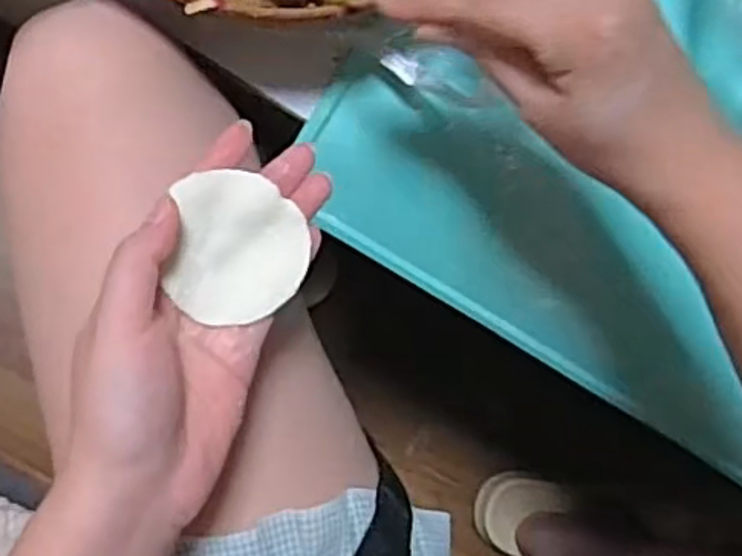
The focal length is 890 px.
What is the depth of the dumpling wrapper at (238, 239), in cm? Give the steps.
Endpoints: (237, 168), (237, 327)
Physical size ≈ 6.3 cm
Size in the image = 327 − 168 = 159 px
Distance from the camera = focal length × physical size ÷ size in the image = 890 × 6.3 ÷ 159 = 35.3 cm
